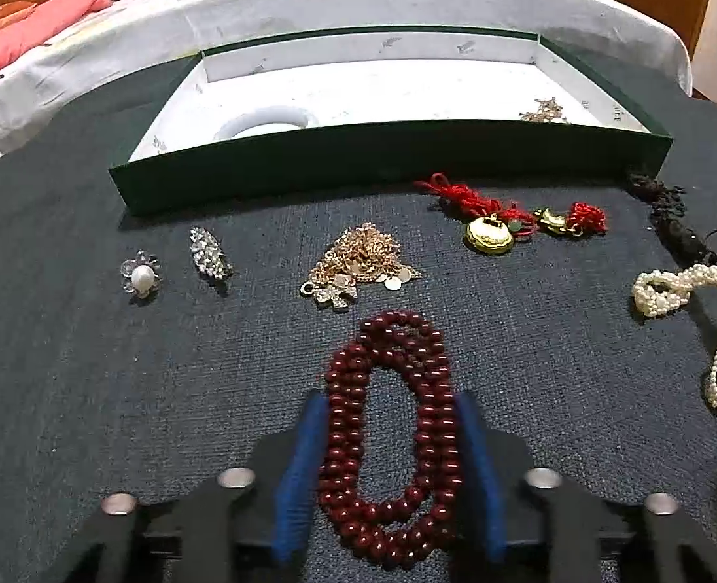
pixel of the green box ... (385, 168)
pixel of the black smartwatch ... Black smartwatch not found
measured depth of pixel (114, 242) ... 7.5 inches
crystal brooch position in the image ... (210, 260)
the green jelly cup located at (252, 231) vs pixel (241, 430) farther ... Not found
